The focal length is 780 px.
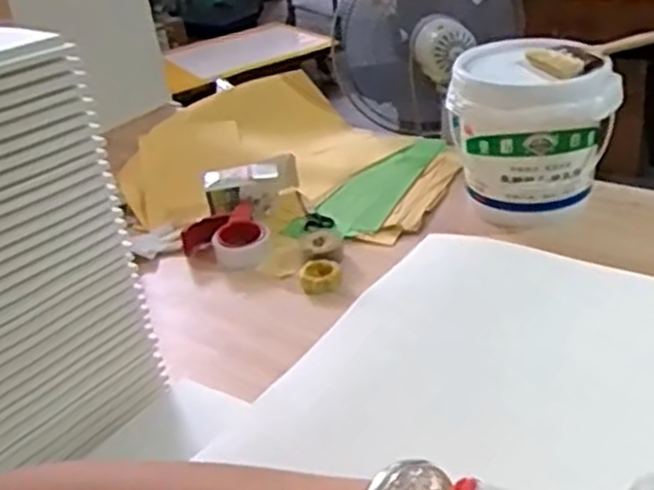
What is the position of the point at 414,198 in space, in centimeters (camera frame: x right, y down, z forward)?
(15.6, -8.3, 140.1)

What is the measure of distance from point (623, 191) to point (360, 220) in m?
0.47

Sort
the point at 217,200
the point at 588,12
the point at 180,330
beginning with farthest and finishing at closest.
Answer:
1. the point at 588,12
2. the point at 217,200
3. the point at 180,330

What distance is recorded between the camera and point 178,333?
46.76 inches

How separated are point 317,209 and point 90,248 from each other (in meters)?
0.62

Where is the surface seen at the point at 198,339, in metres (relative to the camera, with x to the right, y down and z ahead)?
(-0.193, 0.142, 1.172)

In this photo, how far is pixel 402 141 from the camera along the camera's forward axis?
163.5 centimetres

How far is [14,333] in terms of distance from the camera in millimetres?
810

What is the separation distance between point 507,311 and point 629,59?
8.120 ft

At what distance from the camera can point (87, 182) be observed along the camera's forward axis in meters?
0.84

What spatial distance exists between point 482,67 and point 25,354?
0.82 meters

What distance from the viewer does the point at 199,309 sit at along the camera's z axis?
1222mm

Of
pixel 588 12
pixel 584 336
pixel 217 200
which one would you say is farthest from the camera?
pixel 588 12

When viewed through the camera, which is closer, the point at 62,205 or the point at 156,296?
the point at 62,205

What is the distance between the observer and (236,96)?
1610 millimetres

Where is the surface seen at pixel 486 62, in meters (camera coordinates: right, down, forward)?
(0.258, -0.296, 1.272)

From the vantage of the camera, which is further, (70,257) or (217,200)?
(217,200)

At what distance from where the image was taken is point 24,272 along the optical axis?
0.81m

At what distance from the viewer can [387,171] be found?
148.1cm

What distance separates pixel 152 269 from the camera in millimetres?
1302

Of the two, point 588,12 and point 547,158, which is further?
point 588,12

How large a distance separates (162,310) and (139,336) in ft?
0.97

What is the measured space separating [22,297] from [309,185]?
0.73 metres
